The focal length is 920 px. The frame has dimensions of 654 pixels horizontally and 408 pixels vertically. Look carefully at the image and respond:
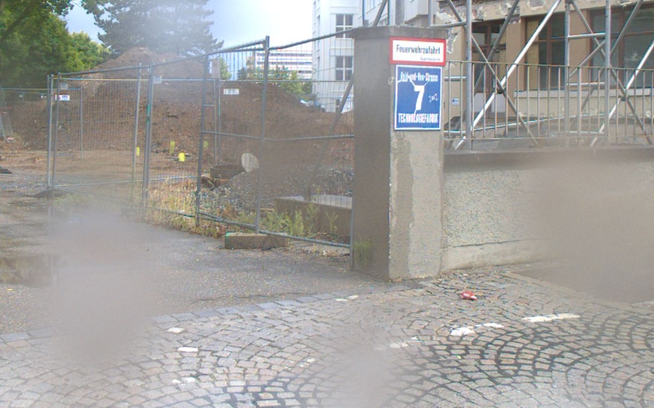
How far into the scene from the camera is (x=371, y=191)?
7.58m

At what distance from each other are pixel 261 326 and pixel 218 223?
432 cm

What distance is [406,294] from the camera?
7.17m

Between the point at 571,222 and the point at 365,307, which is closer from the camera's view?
the point at 365,307

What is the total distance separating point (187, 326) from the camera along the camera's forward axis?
591 centimetres

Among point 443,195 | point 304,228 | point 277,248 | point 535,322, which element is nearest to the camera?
point 535,322

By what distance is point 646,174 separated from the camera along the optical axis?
30.4 feet

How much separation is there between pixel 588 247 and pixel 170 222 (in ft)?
15.9

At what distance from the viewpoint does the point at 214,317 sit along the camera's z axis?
6.14 meters

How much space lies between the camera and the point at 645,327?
6.30 meters

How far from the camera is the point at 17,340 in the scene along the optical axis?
18.0 ft

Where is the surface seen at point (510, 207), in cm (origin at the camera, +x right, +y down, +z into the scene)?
(161, 3, 822)

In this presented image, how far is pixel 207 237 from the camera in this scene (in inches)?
383

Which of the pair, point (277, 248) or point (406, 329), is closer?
point (406, 329)

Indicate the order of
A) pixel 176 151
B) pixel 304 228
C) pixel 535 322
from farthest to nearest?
pixel 176 151
pixel 304 228
pixel 535 322

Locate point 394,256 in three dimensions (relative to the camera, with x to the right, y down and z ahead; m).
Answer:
(0.53, 0.40, 7.42)

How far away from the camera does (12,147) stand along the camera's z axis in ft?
92.8

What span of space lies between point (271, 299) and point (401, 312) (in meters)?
0.96

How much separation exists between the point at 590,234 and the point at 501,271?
144 centimetres

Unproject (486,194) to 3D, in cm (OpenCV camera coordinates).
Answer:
(138, -8, 805)

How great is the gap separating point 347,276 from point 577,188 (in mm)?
2595

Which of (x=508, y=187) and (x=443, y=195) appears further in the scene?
(x=508, y=187)

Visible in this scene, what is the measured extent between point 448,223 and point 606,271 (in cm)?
140
